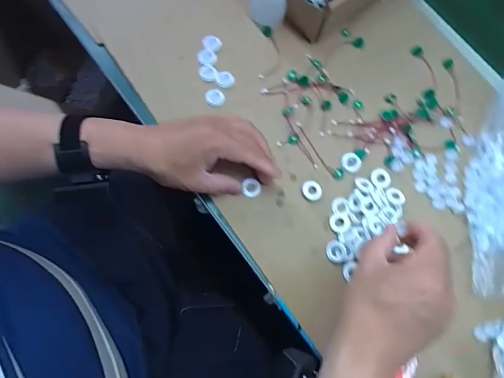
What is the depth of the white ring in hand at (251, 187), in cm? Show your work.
Endpoints: (251, 177), (251, 197)
True size ≈ 2.5 cm
Size in the image = 197 - 177 = 20 px
Focal length ≈ 380 px
Distance from the camera = focal length · true size / size in the image = 380 · 2.5 / 20 = 47.5 cm
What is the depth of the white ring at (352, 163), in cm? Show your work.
Endpoints: (340, 162), (362, 162)
True size ≈ 2.7 cm
Size in the image = 362 - 340 = 22 px
Distance from the camera = focal length · true size / size in the image = 380 · 2.7 / 22 = 46.6 cm
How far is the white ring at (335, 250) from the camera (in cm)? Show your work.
Endpoints: (336, 240), (336, 263)
True size ≈ 2.8 cm
Size in the image = 263 - 240 = 23 px
Distance from the camera = focal length · true size / size in the image = 380 · 2.8 / 23 = 46.3 cm
